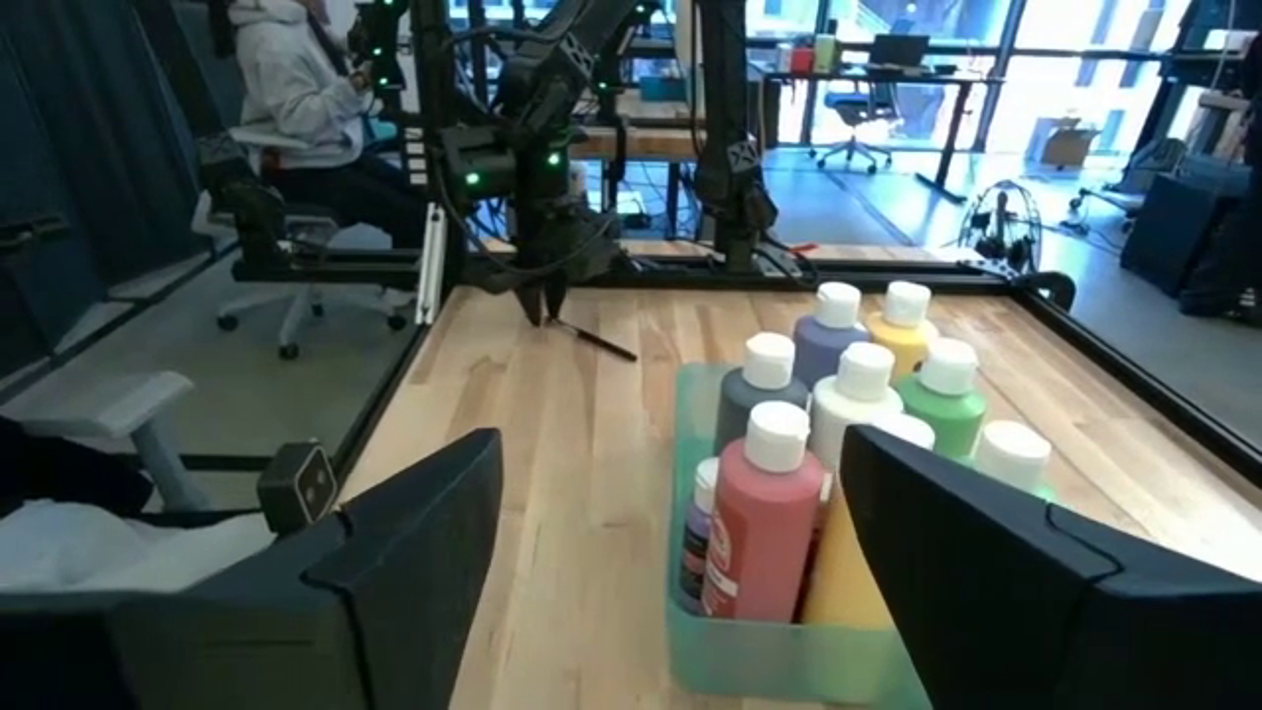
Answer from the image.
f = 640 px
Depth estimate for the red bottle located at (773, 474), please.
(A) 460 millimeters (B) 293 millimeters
B
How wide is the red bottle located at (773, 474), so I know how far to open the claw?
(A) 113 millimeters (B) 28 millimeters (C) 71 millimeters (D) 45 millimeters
D
